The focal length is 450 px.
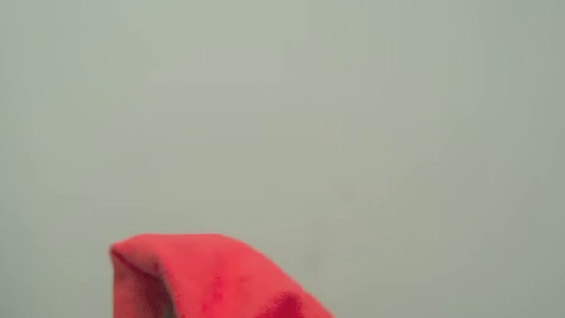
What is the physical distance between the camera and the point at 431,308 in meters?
0.593

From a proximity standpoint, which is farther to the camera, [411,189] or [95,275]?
[95,275]

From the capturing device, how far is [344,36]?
1.808ft

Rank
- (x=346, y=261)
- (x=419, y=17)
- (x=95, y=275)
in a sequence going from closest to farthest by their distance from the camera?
(x=419, y=17), (x=346, y=261), (x=95, y=275)

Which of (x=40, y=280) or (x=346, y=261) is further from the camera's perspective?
(x=40, y=280)

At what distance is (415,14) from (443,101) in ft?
0.332

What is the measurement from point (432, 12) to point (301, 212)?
0.271 metres

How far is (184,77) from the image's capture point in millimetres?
584

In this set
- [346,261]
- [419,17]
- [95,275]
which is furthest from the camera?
[95,275]

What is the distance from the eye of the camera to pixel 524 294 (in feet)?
1.883

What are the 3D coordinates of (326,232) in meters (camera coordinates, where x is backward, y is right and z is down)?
(-0.597, 0.058, 0.098)

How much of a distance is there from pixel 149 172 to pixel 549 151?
19.15 inches

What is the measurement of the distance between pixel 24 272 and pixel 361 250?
0.550m

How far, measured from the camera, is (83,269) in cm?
66.3

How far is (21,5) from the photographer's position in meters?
0.590

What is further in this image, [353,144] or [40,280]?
[40,280]

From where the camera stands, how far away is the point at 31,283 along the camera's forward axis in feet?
2.243

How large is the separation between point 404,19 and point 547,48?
0.488ft

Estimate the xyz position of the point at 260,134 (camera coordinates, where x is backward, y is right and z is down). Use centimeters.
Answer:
(-58.6, -2.9, -3.1)

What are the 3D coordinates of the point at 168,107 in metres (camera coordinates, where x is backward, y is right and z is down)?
(-0.594, -0.153, -0.069)

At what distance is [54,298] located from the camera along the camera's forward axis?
2.238 ft

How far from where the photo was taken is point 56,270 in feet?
2.199

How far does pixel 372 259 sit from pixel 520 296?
0.584 feet
